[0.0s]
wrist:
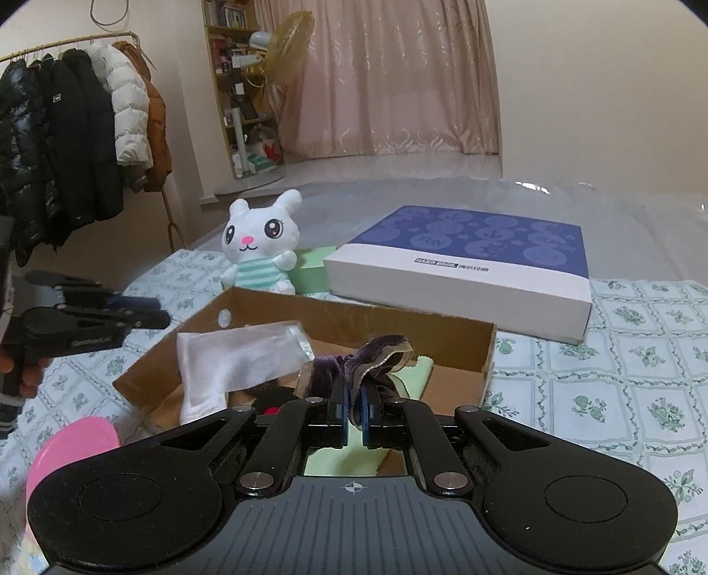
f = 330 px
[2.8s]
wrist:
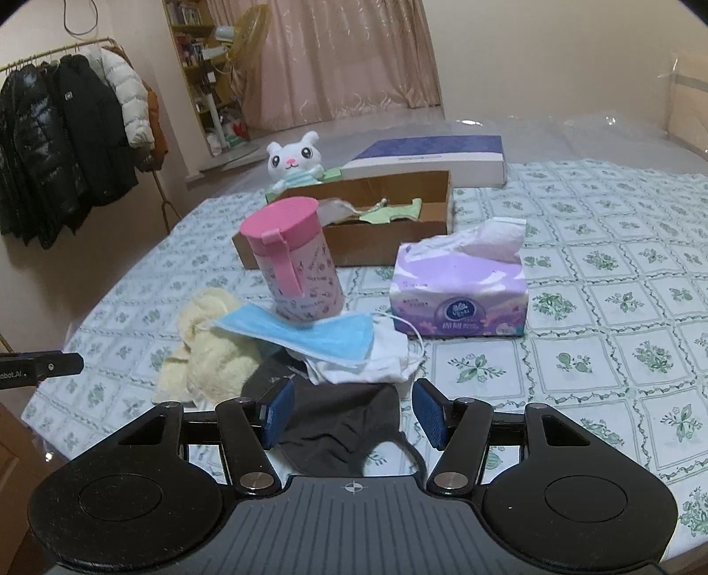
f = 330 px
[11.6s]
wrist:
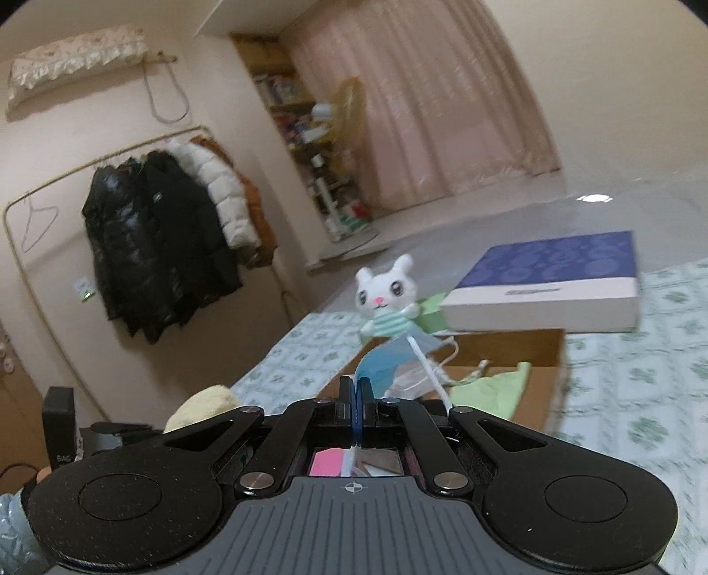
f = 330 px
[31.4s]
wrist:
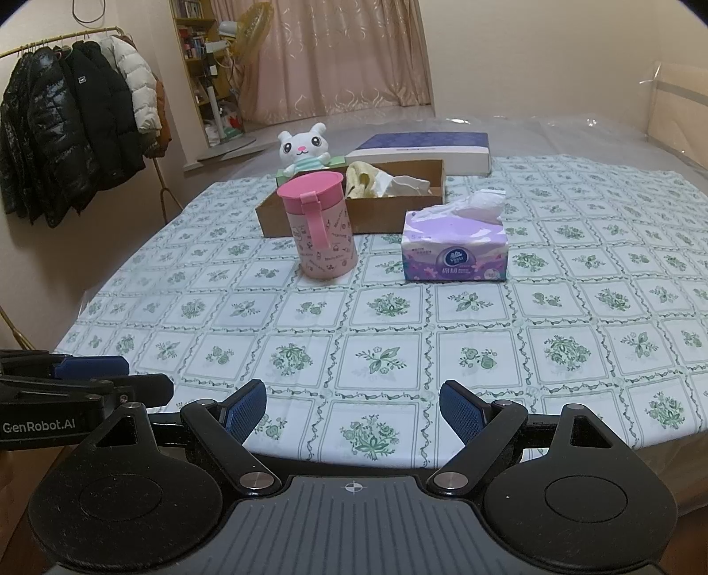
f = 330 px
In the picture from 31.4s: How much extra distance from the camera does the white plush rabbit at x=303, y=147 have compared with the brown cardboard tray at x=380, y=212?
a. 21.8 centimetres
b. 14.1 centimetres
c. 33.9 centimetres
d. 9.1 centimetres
a
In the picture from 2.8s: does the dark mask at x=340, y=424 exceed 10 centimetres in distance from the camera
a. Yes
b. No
a
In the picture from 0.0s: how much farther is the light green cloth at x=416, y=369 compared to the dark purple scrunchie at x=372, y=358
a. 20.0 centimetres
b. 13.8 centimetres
a
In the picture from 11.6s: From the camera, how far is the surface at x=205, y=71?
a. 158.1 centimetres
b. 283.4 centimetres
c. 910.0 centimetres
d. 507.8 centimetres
a
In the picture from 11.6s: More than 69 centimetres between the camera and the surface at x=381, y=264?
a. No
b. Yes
b
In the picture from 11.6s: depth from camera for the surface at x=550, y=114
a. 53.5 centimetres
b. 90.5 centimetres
b
